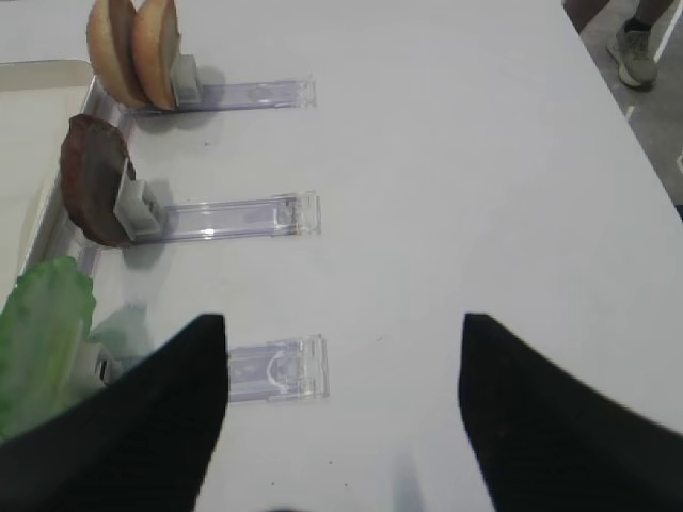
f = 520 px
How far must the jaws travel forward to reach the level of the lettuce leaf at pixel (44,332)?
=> around 13.0 centimeters
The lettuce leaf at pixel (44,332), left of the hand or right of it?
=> left
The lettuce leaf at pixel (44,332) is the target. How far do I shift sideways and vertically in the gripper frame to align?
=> left: 15.3 centimeters / down: 7.6 centimeters
